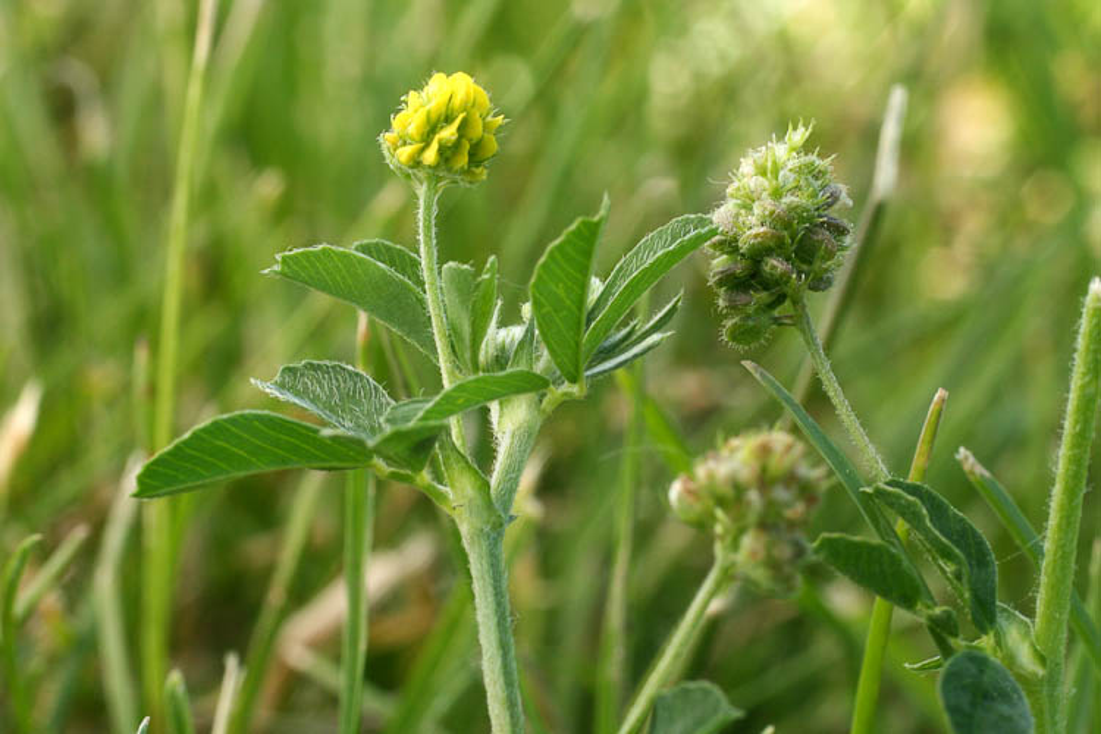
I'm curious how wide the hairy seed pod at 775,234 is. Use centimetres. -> ~0.7 centimetres.
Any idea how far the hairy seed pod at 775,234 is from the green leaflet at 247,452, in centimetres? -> ~2.7 centimetres.
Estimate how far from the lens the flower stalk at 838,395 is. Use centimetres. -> ~8.8 centimetres.
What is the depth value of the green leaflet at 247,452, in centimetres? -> ~8.4 centimetres.
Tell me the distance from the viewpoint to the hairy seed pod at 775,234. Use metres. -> ~0.088 metres.
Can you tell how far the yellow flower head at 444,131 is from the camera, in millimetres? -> ~86 millimetres.
